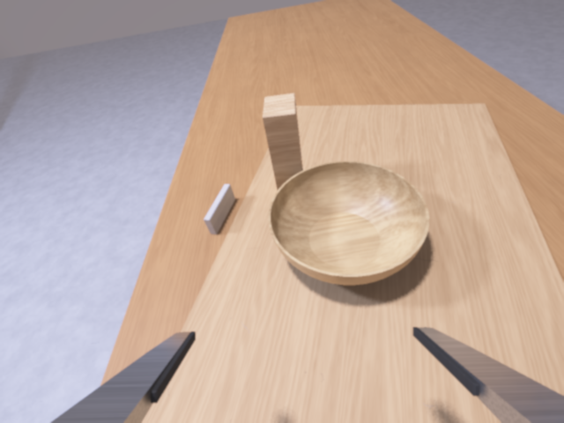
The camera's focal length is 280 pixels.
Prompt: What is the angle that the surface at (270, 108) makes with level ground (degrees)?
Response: 0 deg

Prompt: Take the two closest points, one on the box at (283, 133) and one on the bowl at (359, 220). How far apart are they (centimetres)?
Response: 0.7cm

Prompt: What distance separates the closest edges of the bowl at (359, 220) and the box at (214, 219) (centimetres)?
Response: 7.4cm

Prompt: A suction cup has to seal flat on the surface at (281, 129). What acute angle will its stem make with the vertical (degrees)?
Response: 90 deg

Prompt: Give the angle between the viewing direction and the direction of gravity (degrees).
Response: 44 deg

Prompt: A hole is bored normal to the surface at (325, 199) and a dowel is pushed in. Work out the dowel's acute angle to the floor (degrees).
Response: 54 deg

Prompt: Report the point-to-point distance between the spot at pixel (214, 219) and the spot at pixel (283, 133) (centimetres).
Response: 12.4cm

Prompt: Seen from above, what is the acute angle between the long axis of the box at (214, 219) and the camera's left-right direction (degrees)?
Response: 75 deg

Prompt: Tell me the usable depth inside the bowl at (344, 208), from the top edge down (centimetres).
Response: 4.5cm

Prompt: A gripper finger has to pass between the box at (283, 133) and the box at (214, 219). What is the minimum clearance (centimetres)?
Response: 5.8cm

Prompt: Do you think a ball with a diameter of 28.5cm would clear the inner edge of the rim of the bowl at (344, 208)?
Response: no

